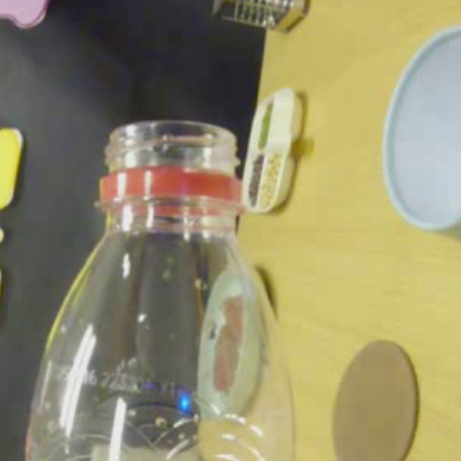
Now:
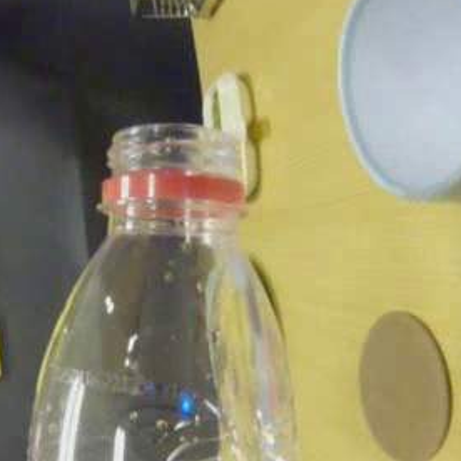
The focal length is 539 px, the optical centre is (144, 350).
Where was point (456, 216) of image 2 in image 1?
[459, 263]
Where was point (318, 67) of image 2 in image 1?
[376, 100]
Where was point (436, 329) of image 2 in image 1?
[417, 363]
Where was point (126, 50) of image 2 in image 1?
[196, 46]
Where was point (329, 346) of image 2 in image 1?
[312, 359]
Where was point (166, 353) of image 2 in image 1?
moved
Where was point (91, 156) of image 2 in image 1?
hidden
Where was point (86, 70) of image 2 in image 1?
[156, 54]
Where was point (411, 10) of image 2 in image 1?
out of view
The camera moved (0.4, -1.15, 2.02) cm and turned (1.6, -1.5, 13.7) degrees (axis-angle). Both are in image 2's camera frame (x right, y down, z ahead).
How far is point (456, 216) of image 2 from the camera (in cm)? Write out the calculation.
Match in image 1: (459, 263)
Lens distortion: too large to triangulate
Estimated depth ≈ 26.6 cm
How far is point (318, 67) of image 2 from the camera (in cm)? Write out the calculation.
Match in image 1: (376, 100)
Lens distortion: too large to triangulate
Estimated depth ≈ 37.0 cm
